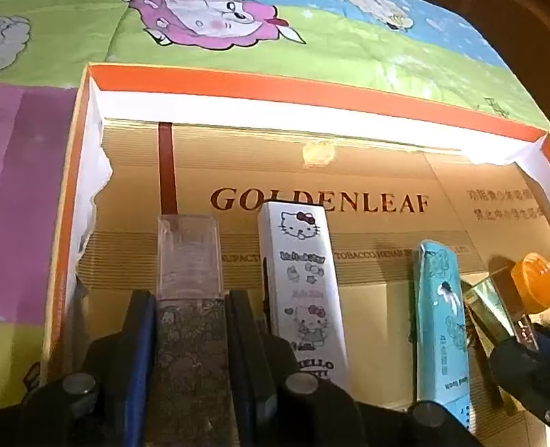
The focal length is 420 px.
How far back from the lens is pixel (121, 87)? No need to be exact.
Approx. 16 cm.
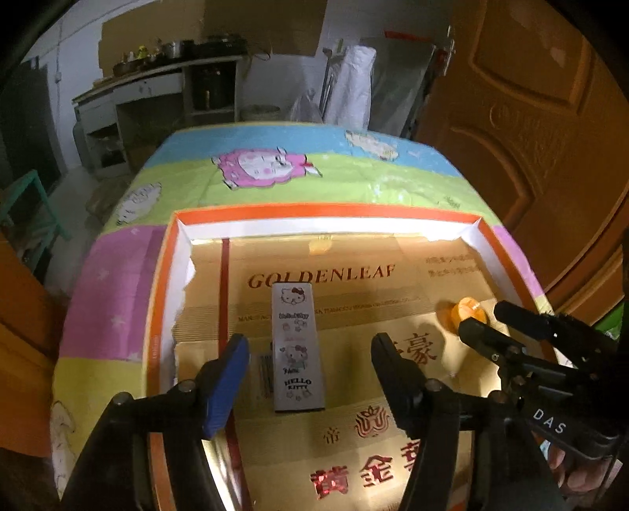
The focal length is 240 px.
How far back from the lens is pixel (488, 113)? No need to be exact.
Approx. 46 cm.
